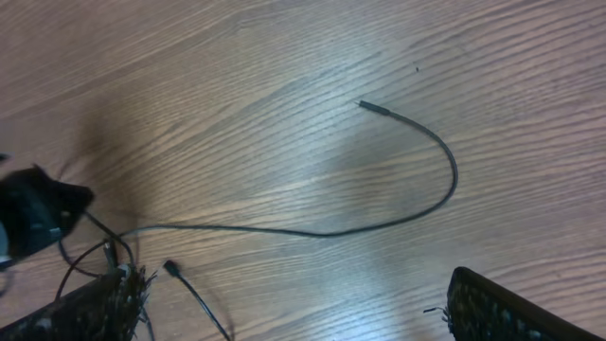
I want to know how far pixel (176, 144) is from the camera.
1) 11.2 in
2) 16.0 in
2
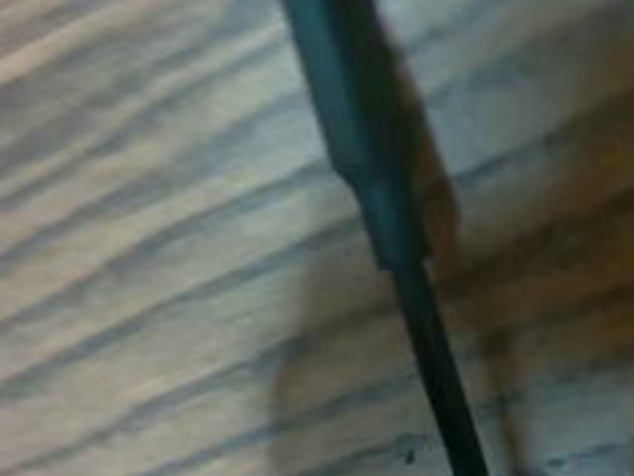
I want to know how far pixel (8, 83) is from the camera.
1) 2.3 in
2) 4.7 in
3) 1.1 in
2
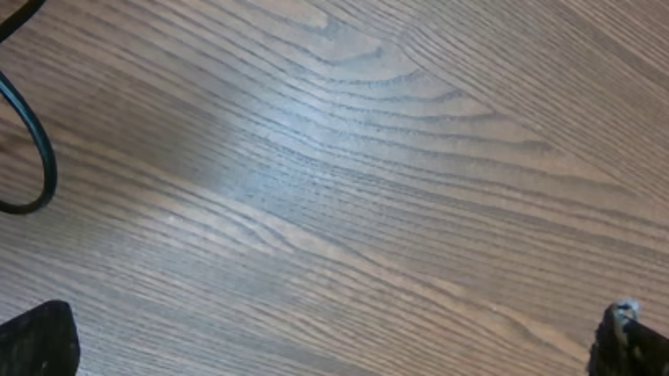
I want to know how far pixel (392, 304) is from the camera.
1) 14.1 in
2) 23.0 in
1
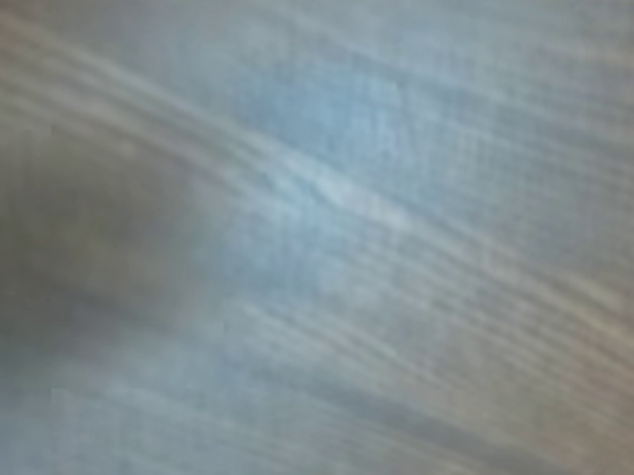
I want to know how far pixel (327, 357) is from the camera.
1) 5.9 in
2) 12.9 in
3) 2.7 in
2
